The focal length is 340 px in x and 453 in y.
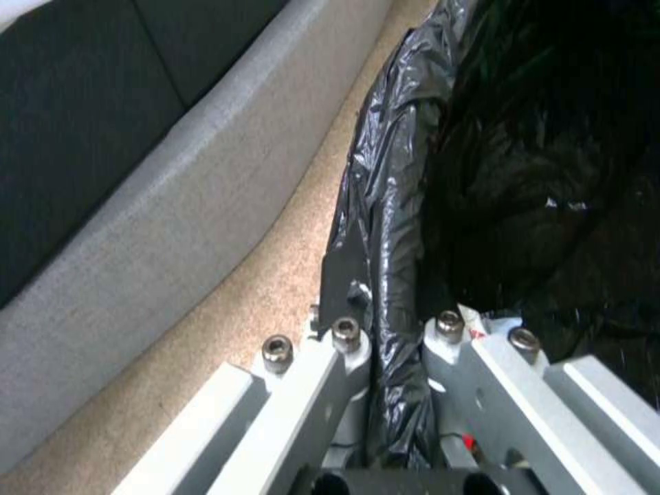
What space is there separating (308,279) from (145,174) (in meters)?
0.229

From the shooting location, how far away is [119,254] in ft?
1.161

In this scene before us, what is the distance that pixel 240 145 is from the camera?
1.349 ft

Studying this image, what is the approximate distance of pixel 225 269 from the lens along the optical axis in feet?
1.618

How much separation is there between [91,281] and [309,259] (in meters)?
0.265

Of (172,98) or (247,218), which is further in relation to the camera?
(247,218)

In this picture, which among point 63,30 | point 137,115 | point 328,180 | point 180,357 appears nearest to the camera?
point 63,30

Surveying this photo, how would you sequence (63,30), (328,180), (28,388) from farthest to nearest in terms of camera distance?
(328,180) > (28,388) > (63,30)

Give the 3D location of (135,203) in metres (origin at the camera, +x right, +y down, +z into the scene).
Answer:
(-0.199, -0.039, 0.339)

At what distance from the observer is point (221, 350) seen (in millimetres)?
457

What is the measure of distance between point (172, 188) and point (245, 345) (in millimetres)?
182

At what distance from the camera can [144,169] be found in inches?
13.57

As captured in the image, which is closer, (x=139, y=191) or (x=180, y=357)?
(x=139, y=191)

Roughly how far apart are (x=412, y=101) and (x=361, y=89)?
554 millimetres

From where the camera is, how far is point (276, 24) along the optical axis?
0.427 meters

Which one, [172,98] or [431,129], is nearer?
[431,129]

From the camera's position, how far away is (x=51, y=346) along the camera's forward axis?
36.0 cm

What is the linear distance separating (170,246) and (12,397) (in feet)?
0.681

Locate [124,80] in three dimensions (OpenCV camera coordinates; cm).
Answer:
(-18.7, -11.9, 30.1)

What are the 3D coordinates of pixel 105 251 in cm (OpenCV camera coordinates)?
(-23.0, -0.2, 34.0)

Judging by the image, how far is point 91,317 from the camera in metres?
0.374

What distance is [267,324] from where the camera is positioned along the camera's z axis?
459 mm

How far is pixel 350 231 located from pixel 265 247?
40.1 cm
